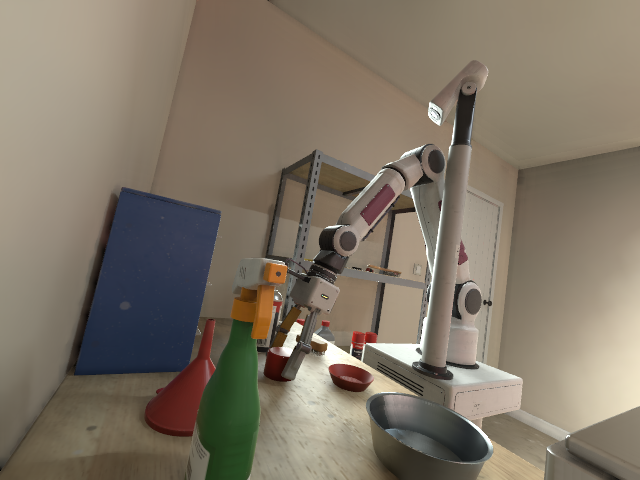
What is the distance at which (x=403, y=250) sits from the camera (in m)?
2.09

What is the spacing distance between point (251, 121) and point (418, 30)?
1.09 meters

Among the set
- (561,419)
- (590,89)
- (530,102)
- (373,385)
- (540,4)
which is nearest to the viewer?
(373,385)

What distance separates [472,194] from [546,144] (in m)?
0.74

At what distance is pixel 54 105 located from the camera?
19.3 cm

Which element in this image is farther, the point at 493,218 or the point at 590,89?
the point at 493,218

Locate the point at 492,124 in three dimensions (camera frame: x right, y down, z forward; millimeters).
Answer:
(1445, -968, 2284)

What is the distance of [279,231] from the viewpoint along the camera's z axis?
5.164ft

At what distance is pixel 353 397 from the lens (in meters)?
0.51

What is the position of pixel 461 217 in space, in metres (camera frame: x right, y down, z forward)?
(0.337, -0.054, 0.650)

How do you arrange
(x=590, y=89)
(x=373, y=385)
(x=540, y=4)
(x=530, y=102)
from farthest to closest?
(x=530, y=102) → (x=590, y=89) → (x=540, y=4) → (x=373, y=385)

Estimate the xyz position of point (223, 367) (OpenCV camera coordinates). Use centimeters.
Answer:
(-9.0, 11.8, 25.3)

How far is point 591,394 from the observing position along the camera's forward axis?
218.4 centimetres

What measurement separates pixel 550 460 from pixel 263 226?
149.7 centimetres

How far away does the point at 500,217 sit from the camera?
2.78m

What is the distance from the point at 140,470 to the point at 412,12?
78.33 inches

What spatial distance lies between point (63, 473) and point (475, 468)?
1.355ft

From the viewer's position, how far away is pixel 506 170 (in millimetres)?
2860

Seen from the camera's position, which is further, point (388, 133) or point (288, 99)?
point (388, 133)

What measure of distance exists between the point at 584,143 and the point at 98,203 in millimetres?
3307

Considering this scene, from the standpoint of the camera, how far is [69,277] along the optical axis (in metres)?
0.32

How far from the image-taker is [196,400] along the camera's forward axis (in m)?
0.35

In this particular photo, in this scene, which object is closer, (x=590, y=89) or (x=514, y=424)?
(x=590, y=89)
